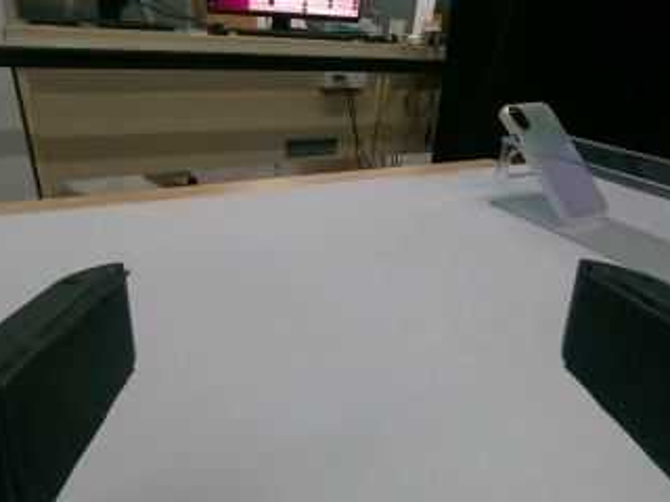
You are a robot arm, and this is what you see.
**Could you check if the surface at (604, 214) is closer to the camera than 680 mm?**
yes

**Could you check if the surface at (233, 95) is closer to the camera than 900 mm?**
no

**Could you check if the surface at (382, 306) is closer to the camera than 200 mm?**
no

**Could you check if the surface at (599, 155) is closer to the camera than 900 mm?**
yes

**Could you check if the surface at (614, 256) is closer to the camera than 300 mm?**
no

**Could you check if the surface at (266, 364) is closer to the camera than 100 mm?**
no

